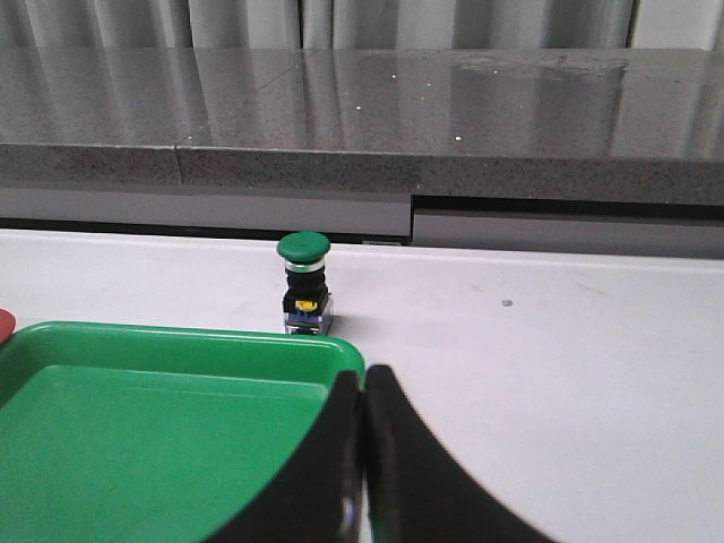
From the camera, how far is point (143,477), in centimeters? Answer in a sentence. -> Its depth is about 31.3 cm.
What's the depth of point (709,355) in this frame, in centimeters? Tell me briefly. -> 40.0 cm.
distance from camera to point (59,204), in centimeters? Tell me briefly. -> Approximately 58.8 cm.
